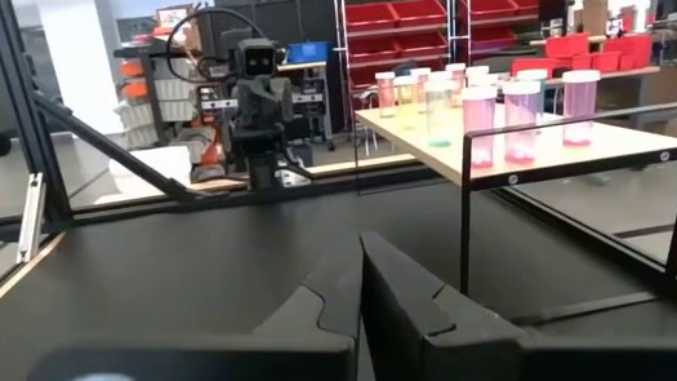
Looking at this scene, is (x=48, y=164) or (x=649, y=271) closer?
(x=649, y=271)

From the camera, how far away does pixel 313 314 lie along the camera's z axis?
0.063 meters

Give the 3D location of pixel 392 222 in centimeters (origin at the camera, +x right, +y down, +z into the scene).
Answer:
(7.8, 4.7, 61.7)

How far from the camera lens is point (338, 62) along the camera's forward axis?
176.64 inches

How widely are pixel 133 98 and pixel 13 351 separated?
2.402 m

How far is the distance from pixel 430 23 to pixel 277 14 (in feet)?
5.342

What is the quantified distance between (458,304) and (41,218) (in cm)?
75.5

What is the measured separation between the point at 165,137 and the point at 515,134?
2647 mm

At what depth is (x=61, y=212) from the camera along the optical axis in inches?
26.96

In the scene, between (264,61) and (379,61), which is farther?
(379,61)

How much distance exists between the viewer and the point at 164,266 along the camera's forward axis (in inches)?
21.25

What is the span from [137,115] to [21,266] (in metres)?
2.175

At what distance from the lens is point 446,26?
14.657 ft

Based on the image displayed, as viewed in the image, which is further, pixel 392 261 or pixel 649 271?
pixel 649 271

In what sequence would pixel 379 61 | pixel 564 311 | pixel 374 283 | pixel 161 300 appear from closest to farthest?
1. pixel 374 283
2. pixel 564 311
3. pixel 161 300
4. pixel 379 61

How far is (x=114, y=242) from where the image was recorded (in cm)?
63.2

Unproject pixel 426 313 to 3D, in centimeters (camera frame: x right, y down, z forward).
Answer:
(1.3, 1.9, 6.5)

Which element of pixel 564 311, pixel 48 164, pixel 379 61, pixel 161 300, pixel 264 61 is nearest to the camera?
pixel 564 311

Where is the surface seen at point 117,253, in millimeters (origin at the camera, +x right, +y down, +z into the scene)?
(-321, 92, 591)

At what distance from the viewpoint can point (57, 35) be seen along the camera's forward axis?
173.97 inches

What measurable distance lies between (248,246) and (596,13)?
387.3 centimetres

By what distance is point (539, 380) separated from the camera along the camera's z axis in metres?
0.036

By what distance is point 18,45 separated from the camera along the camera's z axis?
1.968 ft
